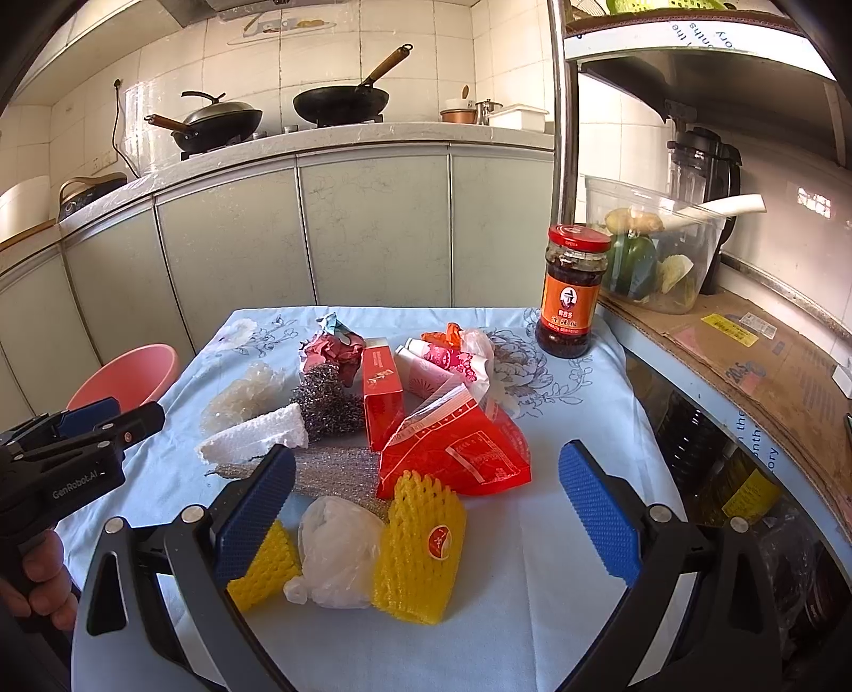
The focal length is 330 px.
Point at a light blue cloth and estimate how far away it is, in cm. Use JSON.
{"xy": [533, 596], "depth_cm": 14.1}
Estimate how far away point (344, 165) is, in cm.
69.0
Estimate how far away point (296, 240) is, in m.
0.745
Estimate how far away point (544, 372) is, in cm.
32.5
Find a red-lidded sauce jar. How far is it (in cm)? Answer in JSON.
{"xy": [575, 255], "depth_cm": 27.8}
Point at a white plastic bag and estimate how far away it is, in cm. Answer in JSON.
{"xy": [338, 534], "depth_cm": 13.8}
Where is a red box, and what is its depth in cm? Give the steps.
Location: (383, 387)
Edge pixels: (364, 395), (402, 392)
Size in the image = sqrt((402 - 364)**2 + (395 - 392)**2) = 38 px
True size ~ 2.3 cm
Depth = focal length * true size / size in the image = 330 * 2.3 / 38 = 20.0 cm
